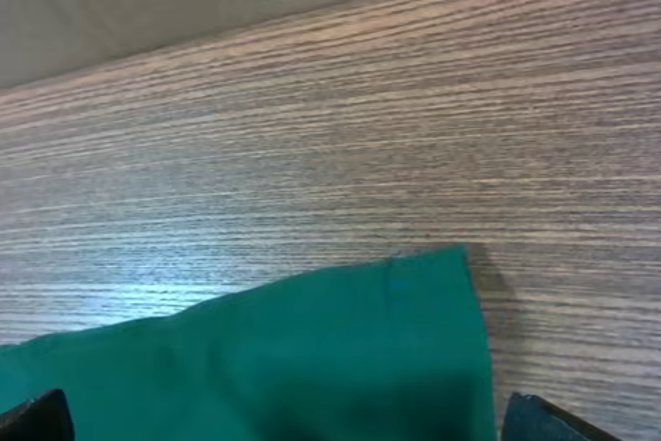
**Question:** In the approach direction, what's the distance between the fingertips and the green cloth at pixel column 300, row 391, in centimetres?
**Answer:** The approach-axis offset between the TCP and the green cloth at pixel column 300, row 391 is 3.6 centimetres.

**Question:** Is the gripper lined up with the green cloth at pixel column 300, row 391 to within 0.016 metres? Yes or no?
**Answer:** no

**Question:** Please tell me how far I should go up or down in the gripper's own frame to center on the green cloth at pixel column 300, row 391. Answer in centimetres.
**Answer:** In the gripper's frame, the vertical correction needed to align with the green cloth at pixel column 300, row 391 is 2.6 centimetres down.

